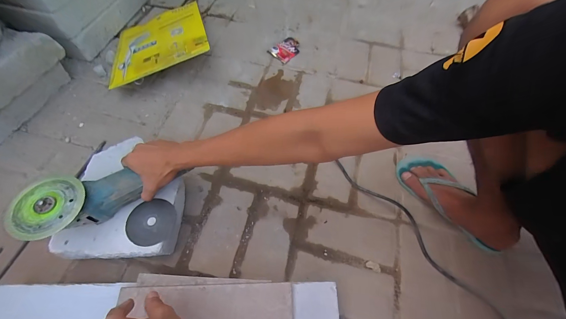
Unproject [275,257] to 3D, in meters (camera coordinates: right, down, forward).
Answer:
(-0.015, 0.205, 0.503)

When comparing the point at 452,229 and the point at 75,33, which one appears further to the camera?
the point at 75,33

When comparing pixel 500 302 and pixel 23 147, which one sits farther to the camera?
pixel 23 147

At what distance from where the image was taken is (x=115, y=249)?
421 mm

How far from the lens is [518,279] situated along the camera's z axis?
48.6 centimetres

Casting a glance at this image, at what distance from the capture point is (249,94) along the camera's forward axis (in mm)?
709

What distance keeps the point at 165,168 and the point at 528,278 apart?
2.412 ft

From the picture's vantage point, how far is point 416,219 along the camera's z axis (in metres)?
0.531

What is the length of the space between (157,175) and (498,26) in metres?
0.469

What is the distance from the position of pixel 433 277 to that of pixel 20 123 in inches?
40.25

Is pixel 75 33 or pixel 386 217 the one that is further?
pixel 75 33

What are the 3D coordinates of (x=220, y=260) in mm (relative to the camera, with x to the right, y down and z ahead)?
(-128, 207, 493)

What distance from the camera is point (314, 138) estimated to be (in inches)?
12.62

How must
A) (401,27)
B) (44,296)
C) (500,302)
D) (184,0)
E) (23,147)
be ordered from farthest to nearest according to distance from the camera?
(184,0), (401,27), (23,147), (500,302), (44,296)

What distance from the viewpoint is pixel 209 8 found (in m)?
0.897

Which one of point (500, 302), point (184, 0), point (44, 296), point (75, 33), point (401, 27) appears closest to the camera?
point (44, 296)

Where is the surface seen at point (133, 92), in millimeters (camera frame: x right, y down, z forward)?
(-433, -193, 693)

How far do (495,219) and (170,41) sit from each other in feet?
2.907

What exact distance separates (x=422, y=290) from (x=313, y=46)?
74.2 cm

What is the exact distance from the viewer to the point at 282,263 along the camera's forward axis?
1.625ft

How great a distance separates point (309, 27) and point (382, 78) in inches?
13.24

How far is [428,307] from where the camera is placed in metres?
0.456

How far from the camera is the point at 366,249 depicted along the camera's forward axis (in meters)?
0.506
